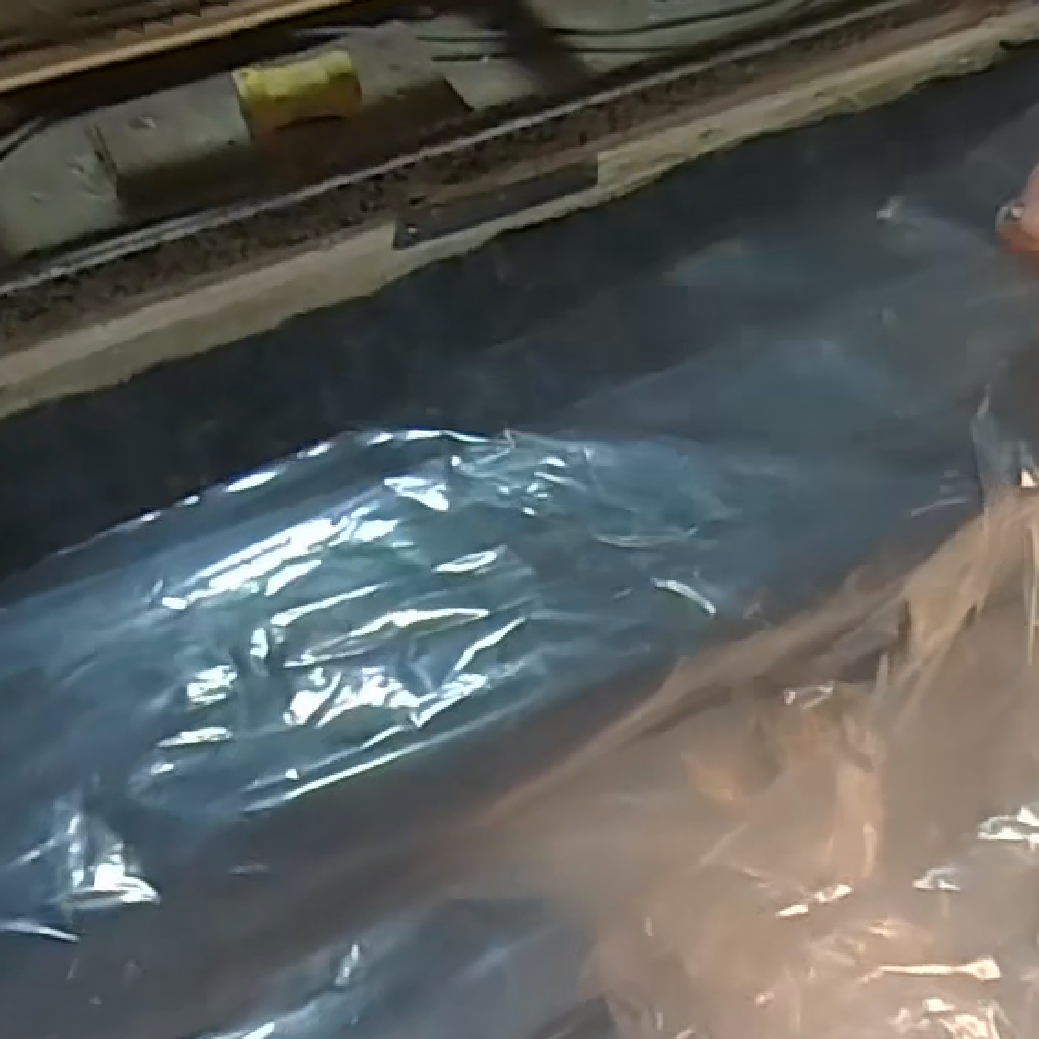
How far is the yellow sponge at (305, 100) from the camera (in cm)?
42.3
